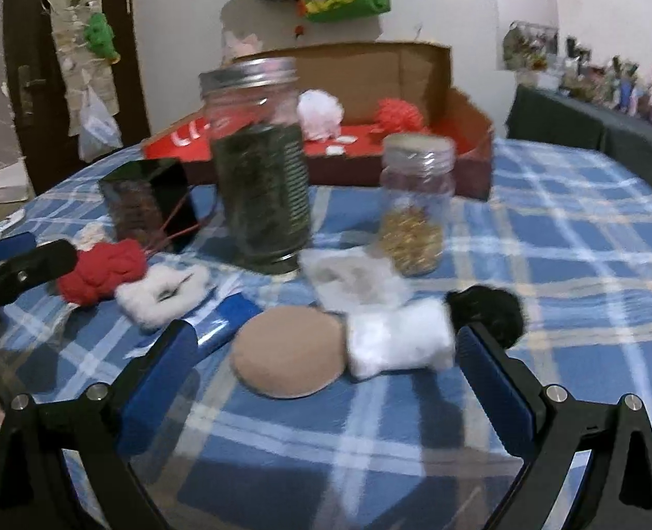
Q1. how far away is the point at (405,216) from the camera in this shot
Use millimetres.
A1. 174 mm

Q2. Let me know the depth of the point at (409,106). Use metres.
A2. 0.36 m

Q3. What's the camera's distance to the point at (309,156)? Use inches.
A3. 10 in

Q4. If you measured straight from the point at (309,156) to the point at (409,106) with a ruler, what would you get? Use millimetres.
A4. 195 mm

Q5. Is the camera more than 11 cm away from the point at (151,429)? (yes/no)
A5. no

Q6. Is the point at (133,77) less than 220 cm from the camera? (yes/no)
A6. yes

